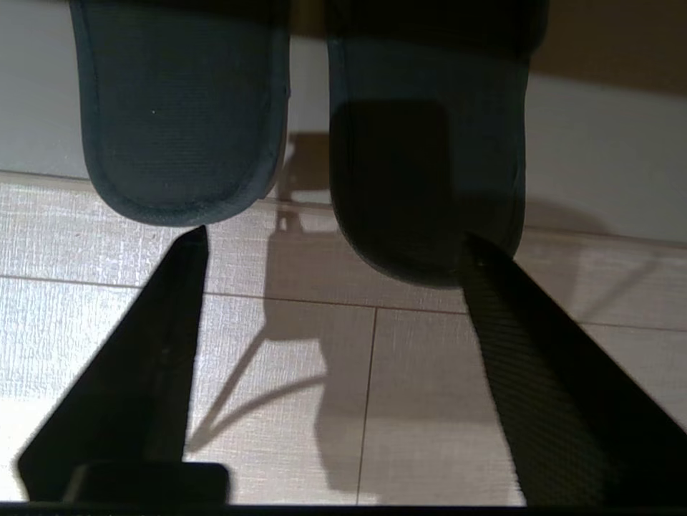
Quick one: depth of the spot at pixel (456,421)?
roughly 29 centimeters

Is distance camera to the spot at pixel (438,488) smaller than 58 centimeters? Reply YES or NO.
YES

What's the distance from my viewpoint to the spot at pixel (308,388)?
roughly 28 centimeters

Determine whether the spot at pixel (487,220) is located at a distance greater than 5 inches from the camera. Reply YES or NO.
YES

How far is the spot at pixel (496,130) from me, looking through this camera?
roughly 18 centimeters

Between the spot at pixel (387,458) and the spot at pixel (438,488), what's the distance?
roughly 4 centimeters

